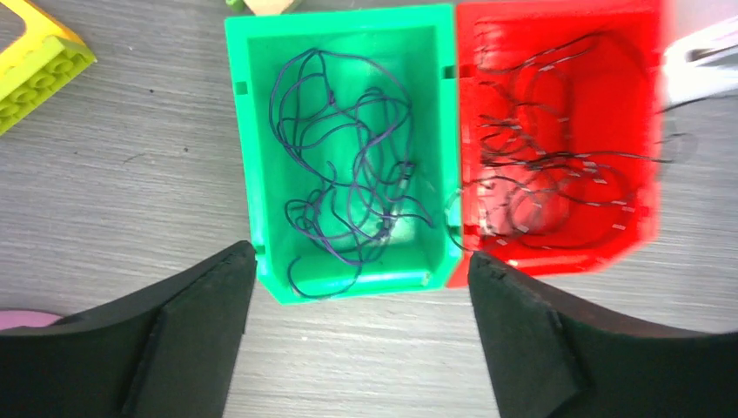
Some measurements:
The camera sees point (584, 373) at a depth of 70 mm.
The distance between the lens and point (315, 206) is 287 mm.
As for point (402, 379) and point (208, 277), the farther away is point (402, 379).
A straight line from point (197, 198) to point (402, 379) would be 225 mm long.
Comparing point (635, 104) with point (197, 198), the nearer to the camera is point (635, 104).
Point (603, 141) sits 242 mm from the camera.
